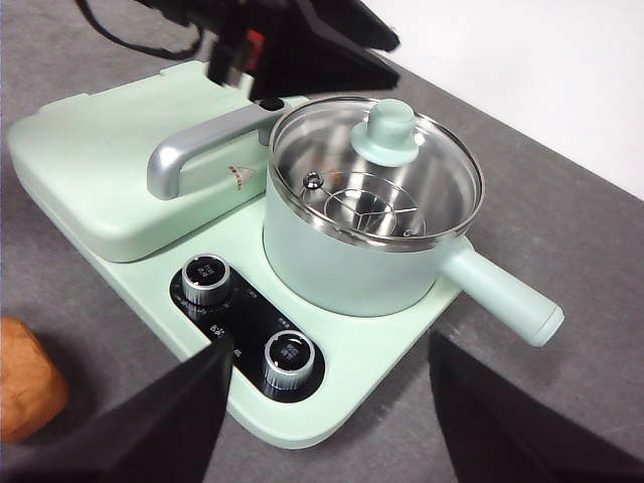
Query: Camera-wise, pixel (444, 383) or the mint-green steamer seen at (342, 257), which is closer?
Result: Pixel (444, 383)
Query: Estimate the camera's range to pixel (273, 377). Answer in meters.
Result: 0.290 m
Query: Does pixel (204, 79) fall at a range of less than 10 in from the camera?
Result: No
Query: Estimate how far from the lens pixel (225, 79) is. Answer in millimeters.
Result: 280 mm
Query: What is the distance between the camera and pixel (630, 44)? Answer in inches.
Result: 21.0 in
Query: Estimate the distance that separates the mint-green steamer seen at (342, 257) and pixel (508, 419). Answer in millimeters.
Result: 218 mm
